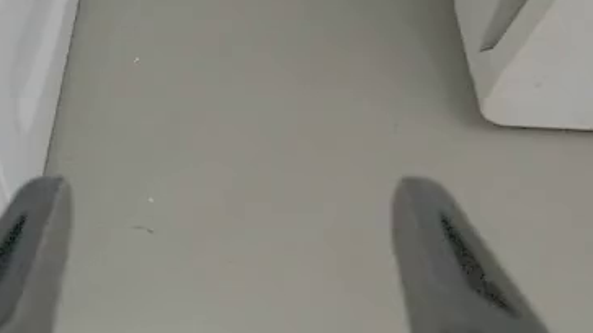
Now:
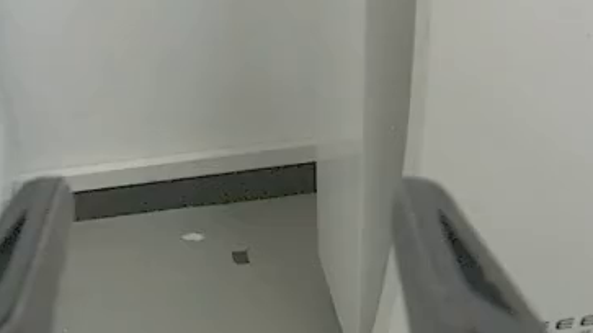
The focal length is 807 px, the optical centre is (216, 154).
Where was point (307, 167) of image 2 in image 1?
out of view
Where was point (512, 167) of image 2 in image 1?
out of view
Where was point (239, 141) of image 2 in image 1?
out of view
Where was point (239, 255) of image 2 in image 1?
out of view
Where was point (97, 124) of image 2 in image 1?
out of view
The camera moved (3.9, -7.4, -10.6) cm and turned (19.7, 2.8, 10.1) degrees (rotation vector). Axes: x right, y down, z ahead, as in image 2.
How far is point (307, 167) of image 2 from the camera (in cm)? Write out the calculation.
In image 1: out of view, so can't triangulate
Depth ~ 92.5 cm
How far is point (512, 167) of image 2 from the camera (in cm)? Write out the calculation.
In image 1: out of view, so can't triangulate
Depth ~ 50.9 cm
